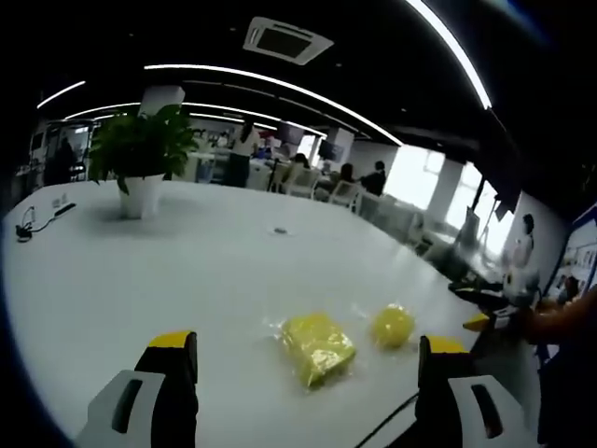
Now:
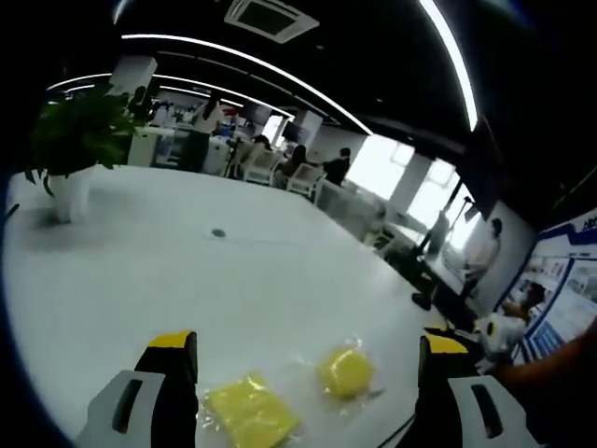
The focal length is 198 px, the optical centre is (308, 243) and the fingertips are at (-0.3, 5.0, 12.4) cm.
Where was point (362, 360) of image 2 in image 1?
[406, 316]
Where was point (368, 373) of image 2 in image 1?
[411, 327]
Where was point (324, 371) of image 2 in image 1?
[378, 323]
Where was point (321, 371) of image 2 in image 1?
[375, 322]
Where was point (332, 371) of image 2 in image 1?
[385, 322]
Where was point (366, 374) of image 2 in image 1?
[409, 325]
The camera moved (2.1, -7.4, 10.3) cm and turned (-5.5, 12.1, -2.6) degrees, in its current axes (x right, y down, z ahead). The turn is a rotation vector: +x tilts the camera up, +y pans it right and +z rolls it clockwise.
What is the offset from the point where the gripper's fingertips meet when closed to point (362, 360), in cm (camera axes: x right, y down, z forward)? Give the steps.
In image 1: (406, 316)
Lens distortion: too large to triangulate
Depth by eye ≈ 26.5 cm
Right of the camera ≈ 8.4 cm
Down from the camera ≈ 18.5 cm
Offset = (right, down, depth) - fingertips = (8.4, 18.5, 26.5) - (-0.3, 5.0, 12.4) = (8.7, 13.5, 14.1) cm
Between the fingers? no
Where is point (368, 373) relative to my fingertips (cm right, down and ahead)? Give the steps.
In image 1: (411, 327)
Lens distortion: too large to triangulate
Depth by eye ≈ 24.7 cm
Right of the camera ≈ 9.3 cm
Down from the camera ≈ 20.1 cm
Offset = (right, down, depth) - fingertips = (9.3, 20.1, 24.7) - (-0.3, 5.0, 12.4) = (9.6, 15.1, 12.3) cm
Between the fingers? no
